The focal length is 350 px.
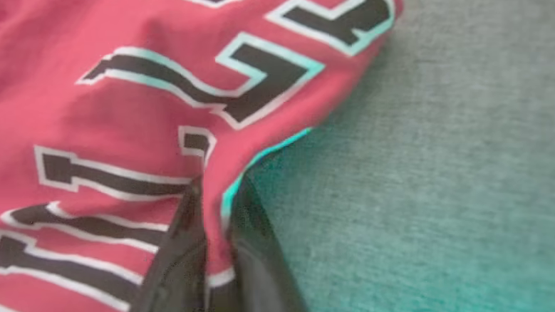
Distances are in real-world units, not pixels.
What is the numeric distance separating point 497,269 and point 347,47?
2.30 inches

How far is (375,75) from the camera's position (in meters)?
0.10

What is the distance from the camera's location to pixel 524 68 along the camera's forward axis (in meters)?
0.09

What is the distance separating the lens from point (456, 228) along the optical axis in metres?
0.08

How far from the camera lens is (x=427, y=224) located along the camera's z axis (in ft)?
0.28

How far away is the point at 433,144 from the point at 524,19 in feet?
0.14

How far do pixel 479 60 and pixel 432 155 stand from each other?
2.9 cm

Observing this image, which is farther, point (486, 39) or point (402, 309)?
point (486, 39)

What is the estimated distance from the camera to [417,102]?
0.10 m

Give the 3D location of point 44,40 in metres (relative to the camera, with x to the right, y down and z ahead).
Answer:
(-0.078, -0.039, 0.106)

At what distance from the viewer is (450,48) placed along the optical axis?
10.0cm

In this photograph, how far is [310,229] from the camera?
89mm

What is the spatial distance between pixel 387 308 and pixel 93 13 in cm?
12.1

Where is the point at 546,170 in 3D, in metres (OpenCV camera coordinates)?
(0.057, 0.003, 0.083)

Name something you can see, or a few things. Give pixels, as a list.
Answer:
- garment [58, 109]

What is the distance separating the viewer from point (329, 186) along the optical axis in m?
0.09
